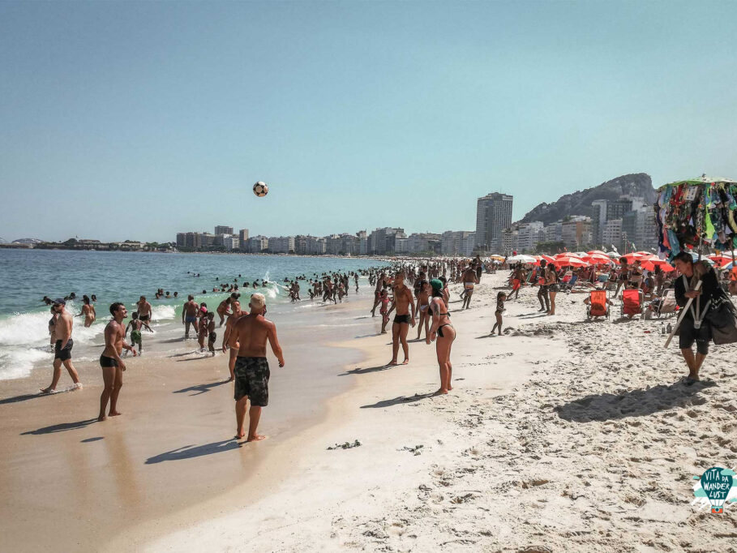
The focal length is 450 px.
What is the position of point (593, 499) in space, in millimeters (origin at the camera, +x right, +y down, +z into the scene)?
(1540, 1528, 3044)

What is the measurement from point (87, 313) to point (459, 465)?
40.4 feet

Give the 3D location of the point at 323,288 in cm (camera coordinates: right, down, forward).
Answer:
(-291, 78, 2883)

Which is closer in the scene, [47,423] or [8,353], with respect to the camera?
[47,423]

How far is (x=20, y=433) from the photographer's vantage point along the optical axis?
5574 millimetres

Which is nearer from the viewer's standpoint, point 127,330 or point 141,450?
point 141,450

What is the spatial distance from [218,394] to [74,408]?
6.52ft

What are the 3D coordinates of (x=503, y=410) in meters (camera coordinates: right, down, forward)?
(1.54, 1.53, 5.07)

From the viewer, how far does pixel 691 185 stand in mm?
5536

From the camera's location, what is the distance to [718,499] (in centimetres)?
293

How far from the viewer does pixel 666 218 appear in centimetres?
583

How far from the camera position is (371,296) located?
30.5 meters

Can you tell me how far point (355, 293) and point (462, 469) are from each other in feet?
99.9

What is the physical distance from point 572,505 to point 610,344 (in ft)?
19.7

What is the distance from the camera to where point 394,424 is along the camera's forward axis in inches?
198

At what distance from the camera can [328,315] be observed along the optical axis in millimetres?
19450

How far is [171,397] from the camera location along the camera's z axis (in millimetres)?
7091

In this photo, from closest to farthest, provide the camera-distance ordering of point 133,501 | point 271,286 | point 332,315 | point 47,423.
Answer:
point 133,501, point 47,423, point 332,315, point 271,286

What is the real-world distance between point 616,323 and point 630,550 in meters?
9.14

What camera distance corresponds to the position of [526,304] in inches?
637

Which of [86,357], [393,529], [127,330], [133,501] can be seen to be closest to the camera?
[393,529]

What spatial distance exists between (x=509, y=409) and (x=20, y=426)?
20.1 feet
